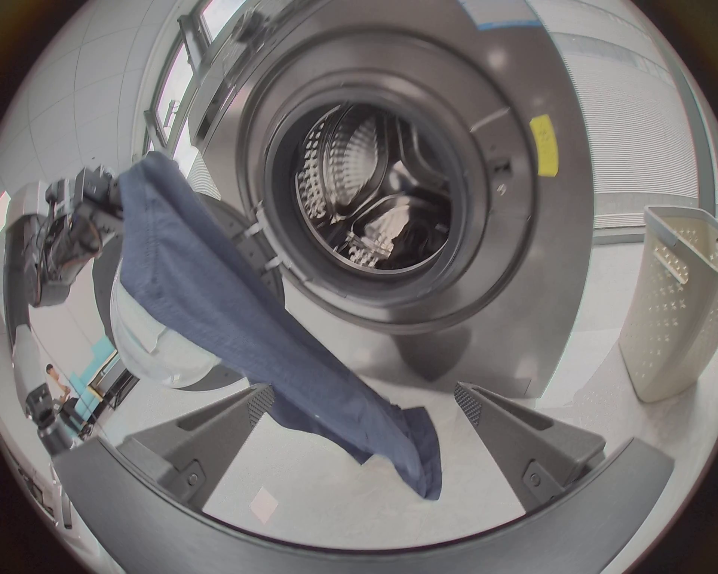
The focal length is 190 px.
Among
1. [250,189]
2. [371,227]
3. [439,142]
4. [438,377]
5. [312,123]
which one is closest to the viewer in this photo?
[439,142]

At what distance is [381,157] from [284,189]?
0.872 feet

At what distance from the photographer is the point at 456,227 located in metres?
0.198

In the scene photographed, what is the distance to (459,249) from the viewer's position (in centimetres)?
21.0

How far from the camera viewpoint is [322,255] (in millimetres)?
398

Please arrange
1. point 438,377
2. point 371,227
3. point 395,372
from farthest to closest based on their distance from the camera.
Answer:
1. point 371,227
2. point 395,372
3. point 438,377

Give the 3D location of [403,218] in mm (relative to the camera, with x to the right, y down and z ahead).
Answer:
(121, -187, 509)

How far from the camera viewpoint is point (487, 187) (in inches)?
6.28

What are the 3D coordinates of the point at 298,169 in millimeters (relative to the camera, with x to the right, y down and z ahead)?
(-111, -214, 313)

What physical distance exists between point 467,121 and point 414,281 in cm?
20.9

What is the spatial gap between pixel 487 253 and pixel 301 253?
0.306 m

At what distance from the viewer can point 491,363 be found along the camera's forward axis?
286 mm

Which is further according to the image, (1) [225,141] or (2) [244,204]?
(2) [244,204]

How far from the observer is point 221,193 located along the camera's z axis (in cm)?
34.9

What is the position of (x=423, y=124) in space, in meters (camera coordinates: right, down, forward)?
(0.062, -0.157, 0.149)

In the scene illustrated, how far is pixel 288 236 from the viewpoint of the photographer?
1.130ft

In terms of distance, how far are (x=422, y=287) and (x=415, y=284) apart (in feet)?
0.036

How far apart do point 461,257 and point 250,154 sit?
360mm

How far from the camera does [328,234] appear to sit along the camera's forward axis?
20.76 inches

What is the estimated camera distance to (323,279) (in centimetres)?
36.5

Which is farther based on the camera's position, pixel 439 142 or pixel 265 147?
pixel 265 147

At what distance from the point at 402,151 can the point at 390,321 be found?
38.8 cm

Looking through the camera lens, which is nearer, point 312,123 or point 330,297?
point 312,123
